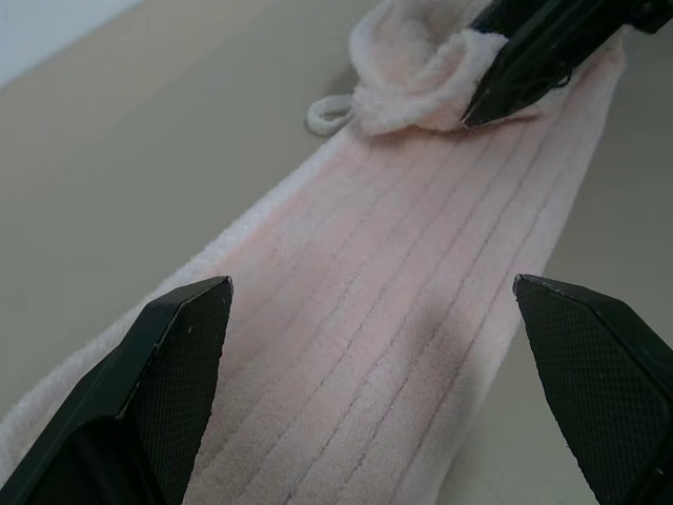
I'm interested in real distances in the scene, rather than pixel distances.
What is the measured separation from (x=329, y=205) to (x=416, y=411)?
93 mm

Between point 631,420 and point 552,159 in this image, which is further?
point 552,159

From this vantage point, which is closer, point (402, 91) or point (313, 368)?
point (313, 368)

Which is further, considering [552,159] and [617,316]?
[552,159]

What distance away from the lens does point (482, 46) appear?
0.16m

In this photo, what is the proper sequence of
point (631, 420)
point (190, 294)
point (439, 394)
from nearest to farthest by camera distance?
point (631, 420) < point (190, 294) < point (439, 394)

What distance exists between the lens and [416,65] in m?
0.19

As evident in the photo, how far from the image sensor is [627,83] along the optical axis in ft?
0.65

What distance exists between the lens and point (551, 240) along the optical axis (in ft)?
0.49

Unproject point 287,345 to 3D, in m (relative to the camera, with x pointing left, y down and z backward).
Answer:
(0.016, 0.031, -0.139)

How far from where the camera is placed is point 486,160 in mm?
176

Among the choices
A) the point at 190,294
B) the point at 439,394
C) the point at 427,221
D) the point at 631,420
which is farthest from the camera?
the point at 427,221

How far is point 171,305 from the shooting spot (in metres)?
0.07

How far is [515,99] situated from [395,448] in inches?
5.32

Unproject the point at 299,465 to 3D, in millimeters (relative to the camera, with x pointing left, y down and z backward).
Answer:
(10, 59, -115)

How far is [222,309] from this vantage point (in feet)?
0.32

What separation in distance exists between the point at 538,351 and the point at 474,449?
0.04 m

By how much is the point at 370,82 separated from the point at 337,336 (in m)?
0.12

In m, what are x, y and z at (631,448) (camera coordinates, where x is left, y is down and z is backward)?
(-0.045, 0.030, -0.063)

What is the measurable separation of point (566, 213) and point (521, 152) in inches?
1.39

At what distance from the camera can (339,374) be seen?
0.424 feet

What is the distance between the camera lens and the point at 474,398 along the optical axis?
0.12 m

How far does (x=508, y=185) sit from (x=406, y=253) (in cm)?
5.3
